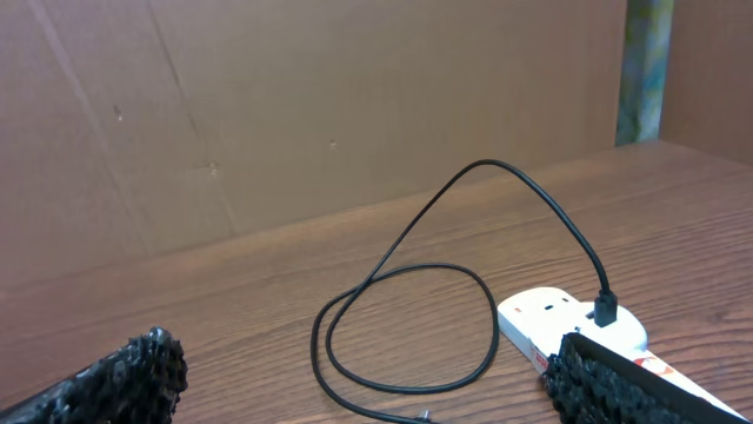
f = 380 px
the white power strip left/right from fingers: right: 14 centimeters
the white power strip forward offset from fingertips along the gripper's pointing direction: 18 centimeters
